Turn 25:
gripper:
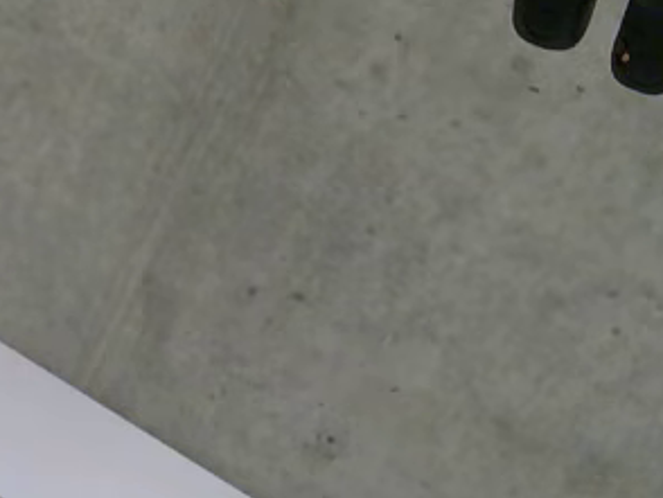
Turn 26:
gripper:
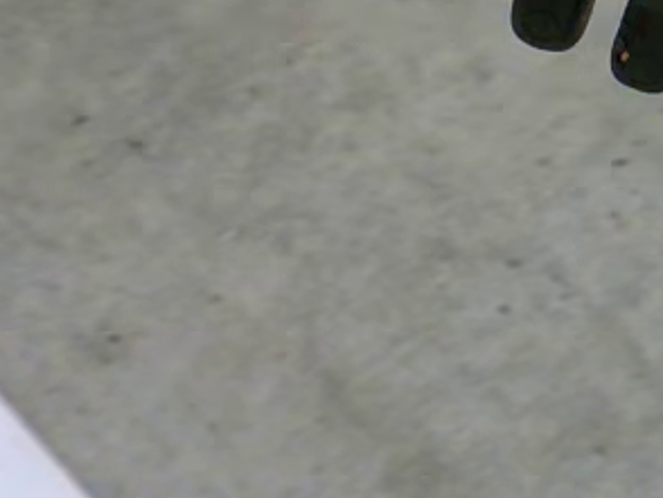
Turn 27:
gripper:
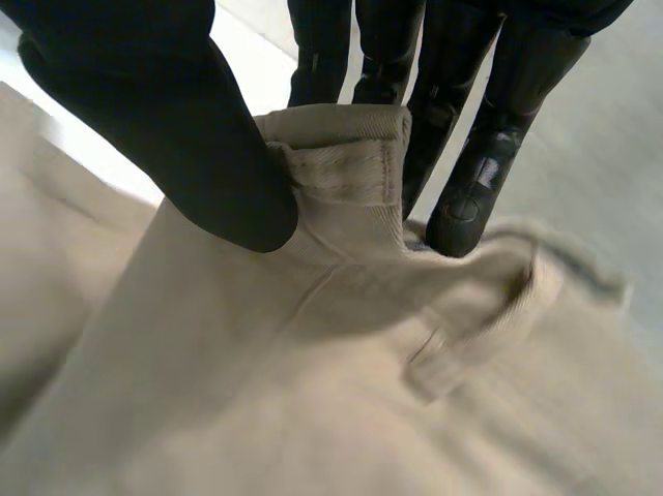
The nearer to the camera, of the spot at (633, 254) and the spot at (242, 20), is the spot at (633, 254).
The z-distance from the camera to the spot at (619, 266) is 55.0 centimeters.
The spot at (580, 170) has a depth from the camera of 58.8 centimeters.
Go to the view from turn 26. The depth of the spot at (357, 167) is 53.5 centimeters.
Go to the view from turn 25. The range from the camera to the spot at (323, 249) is 70.9 centimeters.
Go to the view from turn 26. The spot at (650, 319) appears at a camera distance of 52.6 centimeters.
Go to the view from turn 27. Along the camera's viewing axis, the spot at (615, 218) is 55.9 centimeters out.
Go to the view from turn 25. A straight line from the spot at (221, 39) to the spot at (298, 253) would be 18.3 centimeters long.
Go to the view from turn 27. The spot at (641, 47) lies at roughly 55.9 centimeters from the camera.
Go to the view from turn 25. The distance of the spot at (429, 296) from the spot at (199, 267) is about 19.0 centimeters.
